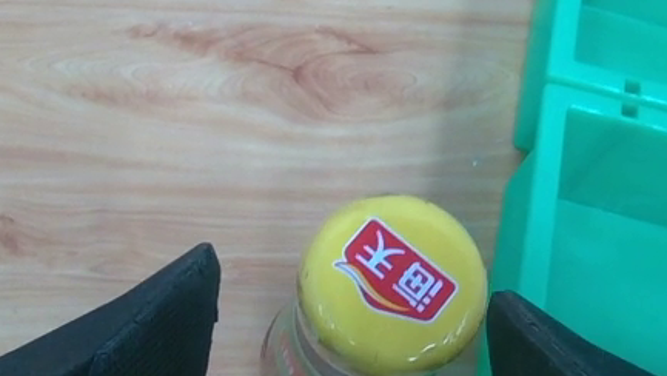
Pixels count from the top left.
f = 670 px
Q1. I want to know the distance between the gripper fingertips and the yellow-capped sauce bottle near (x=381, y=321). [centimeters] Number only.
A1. 4.0

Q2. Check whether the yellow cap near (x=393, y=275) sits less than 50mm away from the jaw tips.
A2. yes

